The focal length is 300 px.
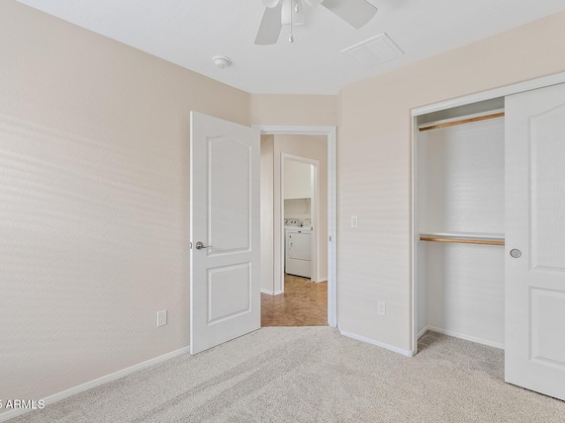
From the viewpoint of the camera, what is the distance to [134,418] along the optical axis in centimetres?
180

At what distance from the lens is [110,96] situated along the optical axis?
222 cm

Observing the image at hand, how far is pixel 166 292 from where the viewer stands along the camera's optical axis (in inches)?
99.5

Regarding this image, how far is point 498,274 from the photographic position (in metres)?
2.65

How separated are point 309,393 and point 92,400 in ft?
4.59

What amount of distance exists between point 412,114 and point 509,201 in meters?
1.00

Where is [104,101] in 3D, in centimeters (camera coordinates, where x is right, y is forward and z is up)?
(-127, 219, 79)

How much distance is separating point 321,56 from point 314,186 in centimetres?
282

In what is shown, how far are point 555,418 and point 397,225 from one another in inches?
59.2

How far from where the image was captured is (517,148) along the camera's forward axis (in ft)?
6.57

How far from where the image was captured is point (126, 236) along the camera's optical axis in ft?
7.48

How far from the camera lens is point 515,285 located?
6.64ft

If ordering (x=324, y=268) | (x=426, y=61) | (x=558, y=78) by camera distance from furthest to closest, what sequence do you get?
1. (x=324, y=268)
2. (x=426, y=61)
3. (x=558, y=78)

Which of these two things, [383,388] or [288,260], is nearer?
[383,388]

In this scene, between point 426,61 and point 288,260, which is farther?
point 288,260

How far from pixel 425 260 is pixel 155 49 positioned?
3096 mm

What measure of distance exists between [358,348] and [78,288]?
2237 mm

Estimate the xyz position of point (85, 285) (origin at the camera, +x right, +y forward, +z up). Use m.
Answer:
(-1.34, 2.09, -0.50)

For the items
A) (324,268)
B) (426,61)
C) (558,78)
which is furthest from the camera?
(324,268)

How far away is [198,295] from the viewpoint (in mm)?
2594

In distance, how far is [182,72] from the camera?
2.62 m

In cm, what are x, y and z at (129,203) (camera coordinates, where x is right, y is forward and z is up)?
(-115, 230, 6)
